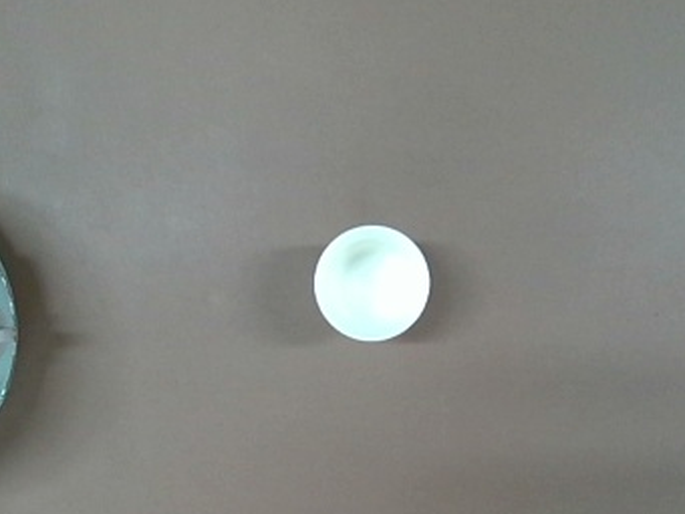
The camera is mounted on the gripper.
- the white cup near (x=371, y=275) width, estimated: 3.0 in
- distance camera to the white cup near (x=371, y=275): 20.6 in
